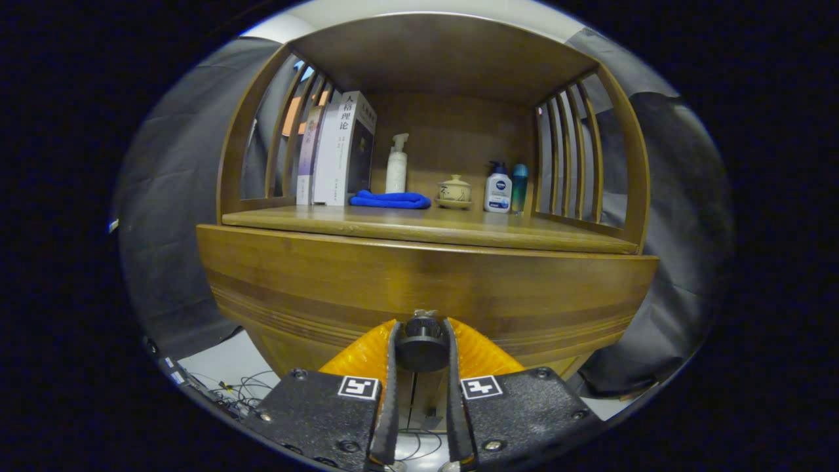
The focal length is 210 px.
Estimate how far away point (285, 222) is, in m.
0.149
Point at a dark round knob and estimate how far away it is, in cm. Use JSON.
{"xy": [421, 344], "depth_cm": 10.6}
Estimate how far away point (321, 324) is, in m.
0.152
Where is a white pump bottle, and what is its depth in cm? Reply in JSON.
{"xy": [396, 164], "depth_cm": 47.1}
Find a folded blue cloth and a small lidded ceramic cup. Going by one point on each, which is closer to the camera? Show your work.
Folded blue cloth: at (390, 199), depth: about 38.3 cm
Small lidded ceramic cup: at (454, 190), depth: about 47.9 cm
Comparison: 38.3 < 47.9
Closer to the camera: folded blue cloth
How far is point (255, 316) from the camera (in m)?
0.158
